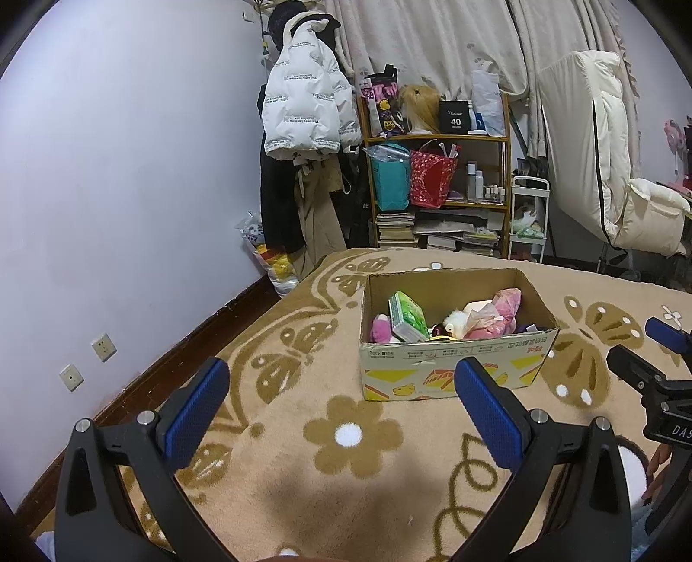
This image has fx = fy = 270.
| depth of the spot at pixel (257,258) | 131.2 cm |
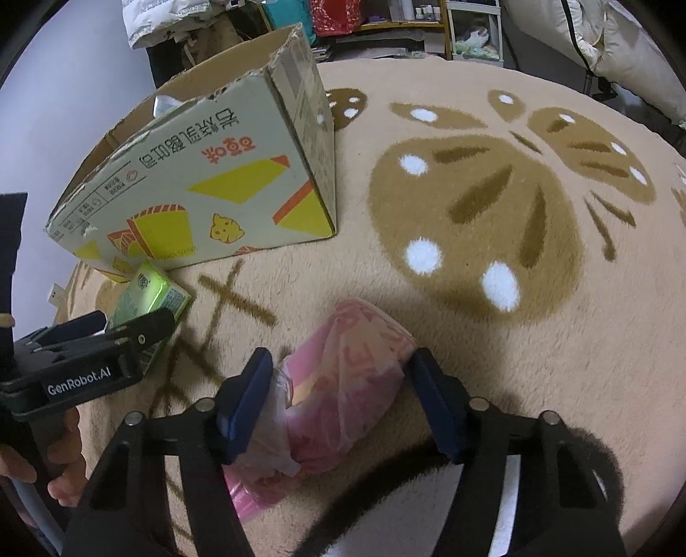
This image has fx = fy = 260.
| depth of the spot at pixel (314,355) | 11.1 cm |
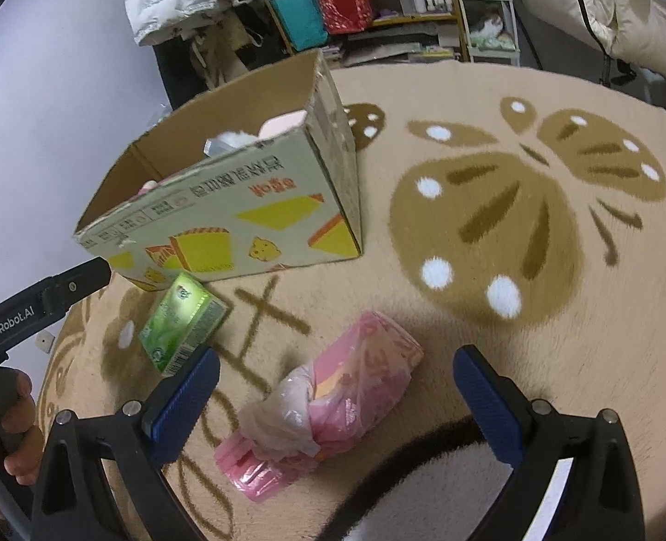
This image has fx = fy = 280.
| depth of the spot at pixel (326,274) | 20.5 cm |
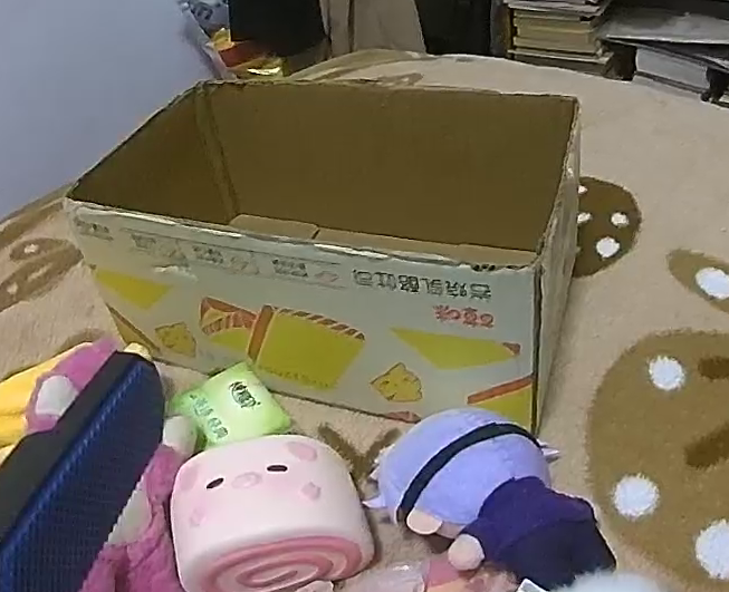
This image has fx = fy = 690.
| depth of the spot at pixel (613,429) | 31.4 cm |
